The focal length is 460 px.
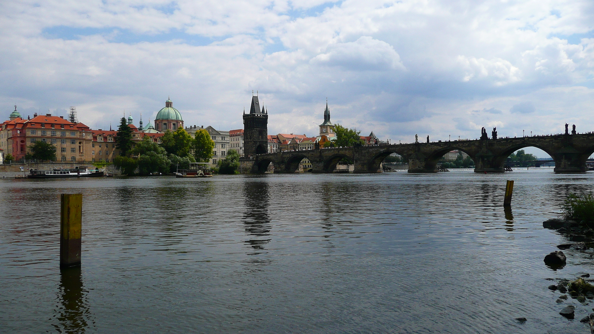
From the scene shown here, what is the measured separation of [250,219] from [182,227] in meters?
3.21

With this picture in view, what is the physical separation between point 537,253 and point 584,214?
474 cm

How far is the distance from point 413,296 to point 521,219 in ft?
39.2

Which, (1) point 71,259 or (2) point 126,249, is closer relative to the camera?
(1) point 71,259

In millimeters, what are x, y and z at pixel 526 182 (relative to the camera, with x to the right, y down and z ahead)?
(25410, 1743, 51094)

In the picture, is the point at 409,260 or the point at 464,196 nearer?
the point at 409,260

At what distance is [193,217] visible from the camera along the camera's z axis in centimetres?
1997

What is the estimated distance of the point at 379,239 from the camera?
13672 millimetres

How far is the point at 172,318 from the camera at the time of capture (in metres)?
7.00

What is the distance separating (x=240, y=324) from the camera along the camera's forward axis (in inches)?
267

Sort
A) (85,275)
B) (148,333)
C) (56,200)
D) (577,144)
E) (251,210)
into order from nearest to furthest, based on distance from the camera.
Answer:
(148,333) → (85,275) → (251,210) → (56,200) → (577,144)

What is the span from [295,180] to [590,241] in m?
62.4

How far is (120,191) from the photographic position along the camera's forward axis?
4184cm

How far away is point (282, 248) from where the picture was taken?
40.4 feet

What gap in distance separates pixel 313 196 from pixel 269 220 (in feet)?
50.3

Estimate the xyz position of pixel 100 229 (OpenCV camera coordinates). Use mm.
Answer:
(-6914, 2187, 16266)

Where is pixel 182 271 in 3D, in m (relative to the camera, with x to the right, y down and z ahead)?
(-2.44, 2.21, 9.80)

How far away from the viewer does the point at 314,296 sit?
8008 millimetres

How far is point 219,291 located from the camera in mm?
8336

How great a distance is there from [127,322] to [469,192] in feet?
109

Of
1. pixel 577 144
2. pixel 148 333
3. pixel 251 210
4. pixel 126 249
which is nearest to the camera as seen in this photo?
pixel 148 333

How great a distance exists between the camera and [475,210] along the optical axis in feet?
71.4

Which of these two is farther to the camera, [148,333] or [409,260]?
[409,260]
